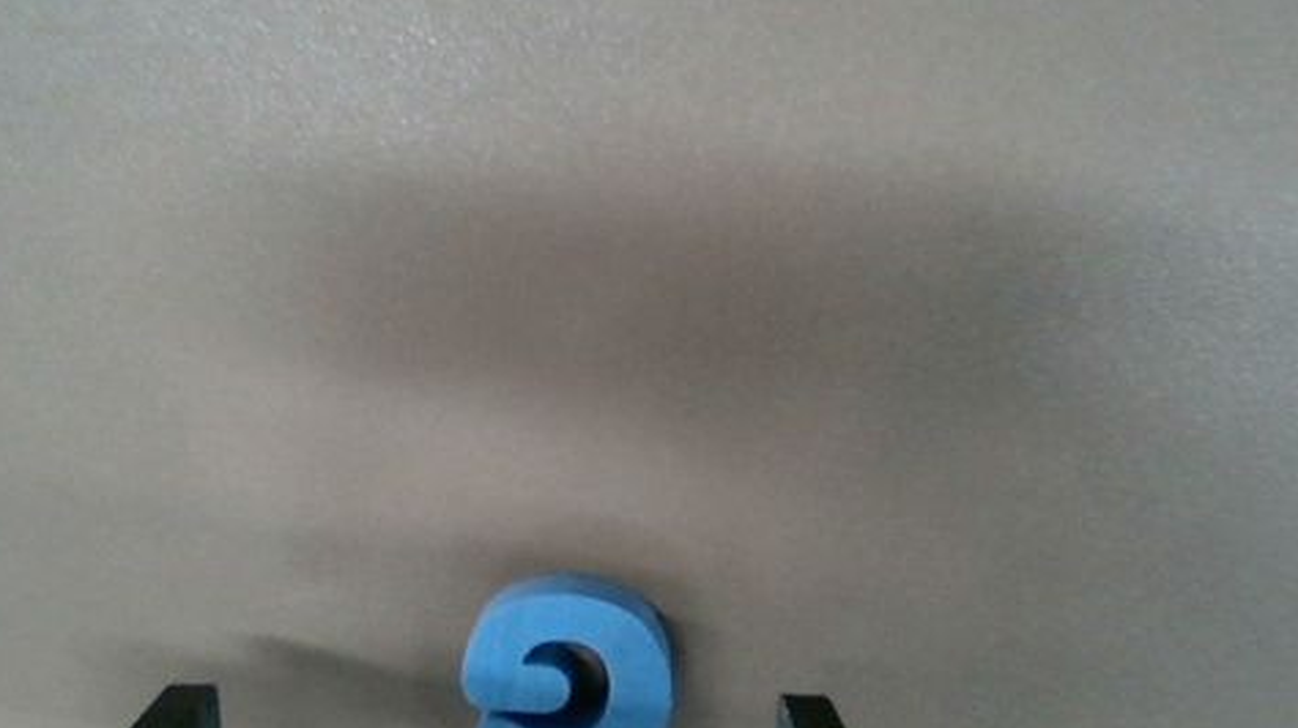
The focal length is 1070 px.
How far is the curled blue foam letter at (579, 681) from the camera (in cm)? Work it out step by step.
True span ~ 3.2 cm
Edges: (464, 681), (672, 681)
Apparent span = 672 - 464 = 208 px
Depth = focal length * true span / apparent span = 1070 * 3.2 / 208 = 16.5 cm
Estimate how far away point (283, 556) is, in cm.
16.6
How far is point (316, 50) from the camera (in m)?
0.152
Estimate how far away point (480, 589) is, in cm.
16.5
